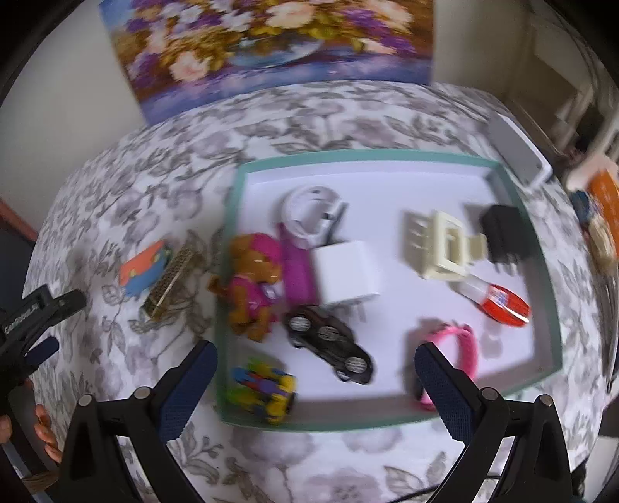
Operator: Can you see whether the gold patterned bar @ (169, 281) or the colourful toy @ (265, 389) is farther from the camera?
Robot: the gold patterned bar
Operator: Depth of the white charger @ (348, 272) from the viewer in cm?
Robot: roughly 16.5 cm
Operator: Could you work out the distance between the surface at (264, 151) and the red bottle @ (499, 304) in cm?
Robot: roughly 29.7 cm
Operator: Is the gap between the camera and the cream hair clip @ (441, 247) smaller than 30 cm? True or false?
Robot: true
